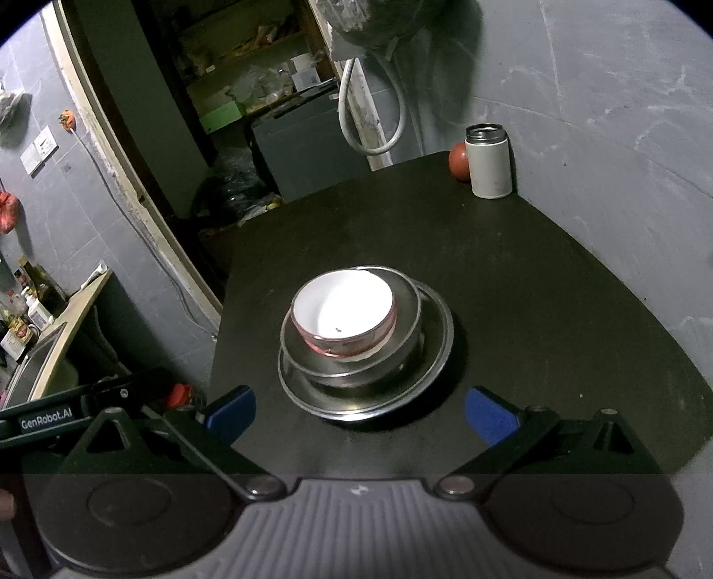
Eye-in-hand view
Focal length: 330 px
For the spot at (485,106) and the spot at (560,317), which is farther from the camera?

Farther: the spot at (485,106)

Depth reading at the spot at (426,129)?

It's about 748 millimetres away.

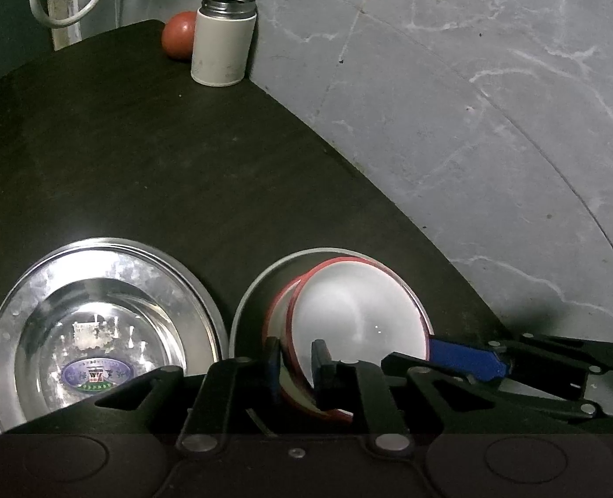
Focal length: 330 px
For the spot at (142,92) and the spot at (477,414), which is farther from the camera?

Farther: the spot at (142,92)

Depth reading at the spot at (427,395)?

It's about 76 millimetres away.

